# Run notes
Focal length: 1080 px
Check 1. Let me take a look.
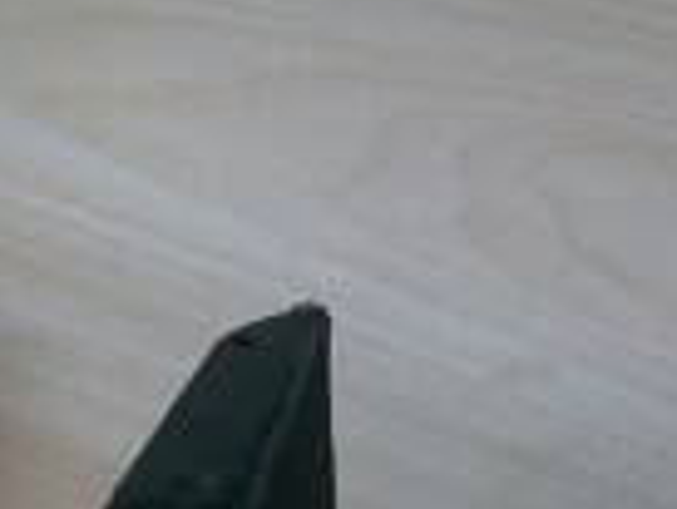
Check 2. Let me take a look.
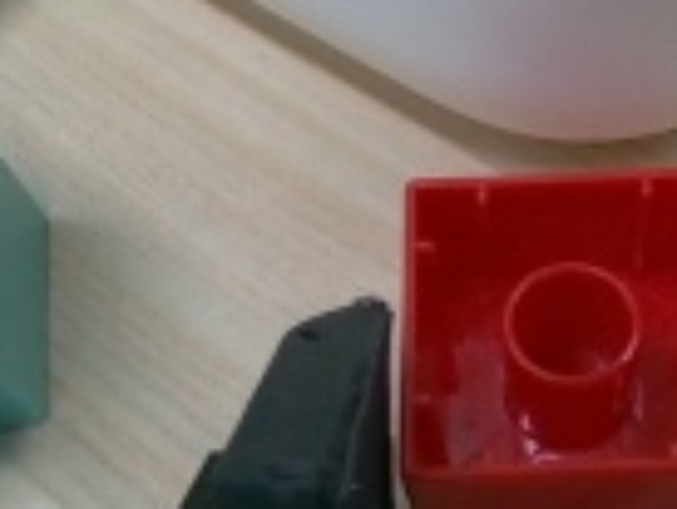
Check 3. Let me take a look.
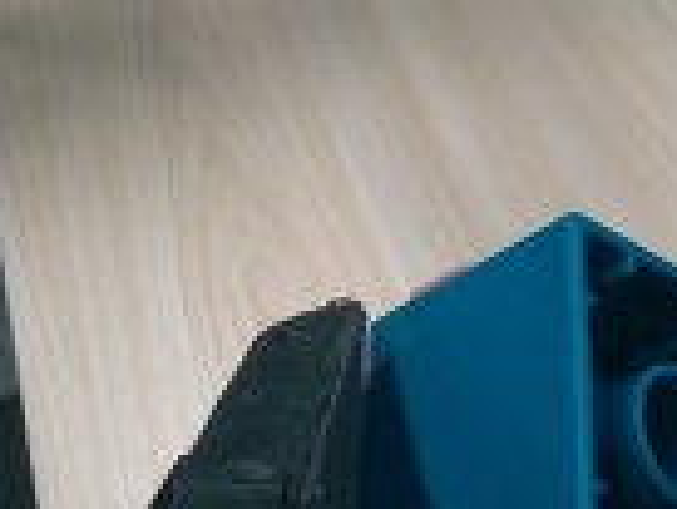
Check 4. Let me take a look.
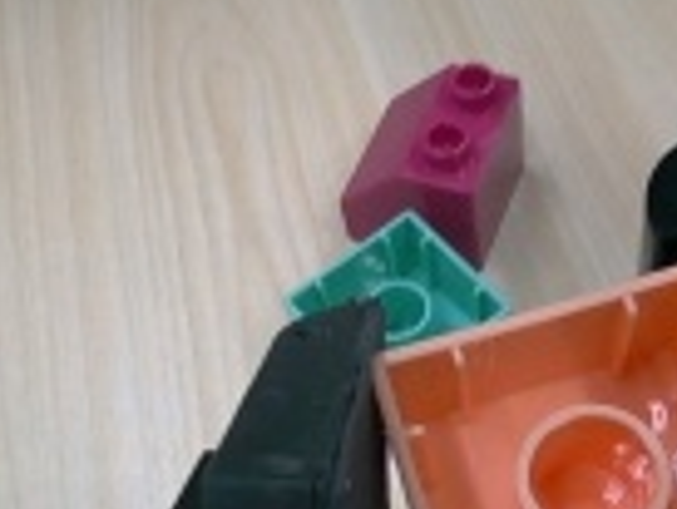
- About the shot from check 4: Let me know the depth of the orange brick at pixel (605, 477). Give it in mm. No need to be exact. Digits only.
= 95
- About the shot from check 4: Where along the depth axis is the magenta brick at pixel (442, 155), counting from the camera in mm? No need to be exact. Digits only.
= 210
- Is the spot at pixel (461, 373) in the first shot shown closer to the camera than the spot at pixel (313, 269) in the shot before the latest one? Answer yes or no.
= Yes.
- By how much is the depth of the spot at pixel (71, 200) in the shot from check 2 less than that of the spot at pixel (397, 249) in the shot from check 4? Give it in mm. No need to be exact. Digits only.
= 73
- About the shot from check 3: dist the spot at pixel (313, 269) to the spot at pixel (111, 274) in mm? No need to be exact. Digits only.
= 61
